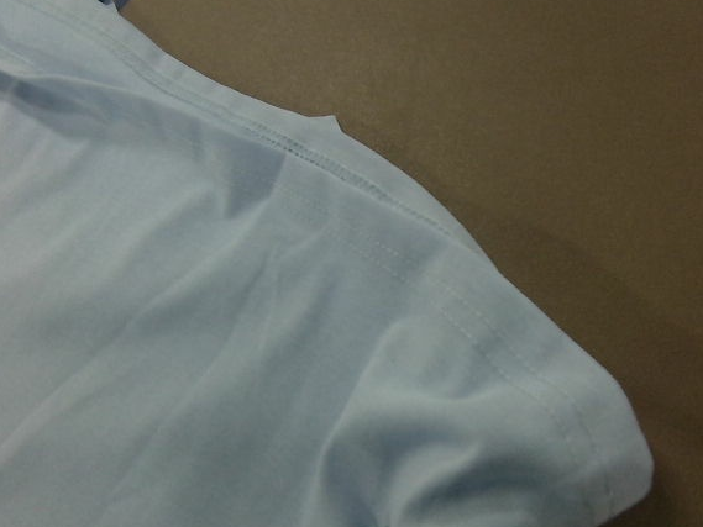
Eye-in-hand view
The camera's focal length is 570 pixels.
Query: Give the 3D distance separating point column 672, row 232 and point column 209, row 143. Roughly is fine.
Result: That's roughly 7 inches.
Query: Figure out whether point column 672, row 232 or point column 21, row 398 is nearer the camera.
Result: The nearer one is point column 672, row 232.
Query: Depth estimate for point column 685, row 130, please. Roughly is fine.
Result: Its depth is about 7 inches.
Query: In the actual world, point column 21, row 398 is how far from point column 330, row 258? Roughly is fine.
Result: roughly 6 inches
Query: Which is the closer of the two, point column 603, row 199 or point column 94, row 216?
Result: It looks like point column 603, row 199 is nearer.
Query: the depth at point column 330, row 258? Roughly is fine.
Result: Roughly 8 inches.
